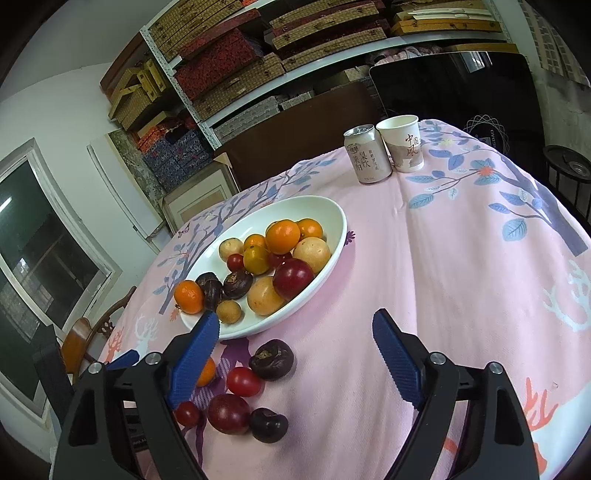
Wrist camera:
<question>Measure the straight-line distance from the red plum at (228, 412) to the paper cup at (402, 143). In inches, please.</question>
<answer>~15.4 inches.</answer>
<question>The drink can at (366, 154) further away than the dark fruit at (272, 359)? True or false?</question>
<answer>True.</answer>
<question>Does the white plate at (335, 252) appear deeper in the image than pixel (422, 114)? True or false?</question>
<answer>False.</answer>
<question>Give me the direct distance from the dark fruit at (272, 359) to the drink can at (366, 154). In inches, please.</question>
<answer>~12.2 inches.</answer>
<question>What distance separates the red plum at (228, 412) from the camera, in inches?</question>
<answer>~5.6 inches.</answer>
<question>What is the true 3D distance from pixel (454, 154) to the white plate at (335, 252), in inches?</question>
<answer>~11.2 inches.</answer>
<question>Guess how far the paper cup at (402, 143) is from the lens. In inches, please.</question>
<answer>~11.4 inches.</answer>
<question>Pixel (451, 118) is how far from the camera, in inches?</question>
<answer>~28.5 inches.</answer>
